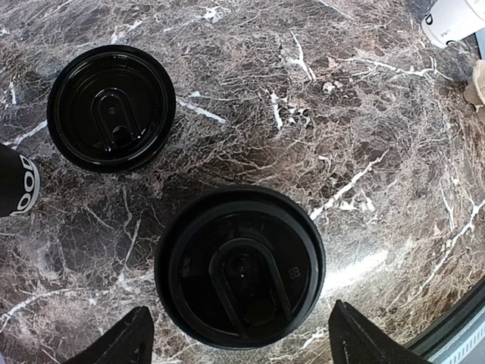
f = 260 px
[request] To get the black lid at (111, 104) sliding toward the cup, which side of it do I hit, left or right, camera view?
[reply] right
[request] Which half of a non-mirrored copy of this photo contains the black lid, right or left?
[reply] left
[request] As a diptych made by cutting this image in two, which panel shows the cup, right or left?
[reply] left
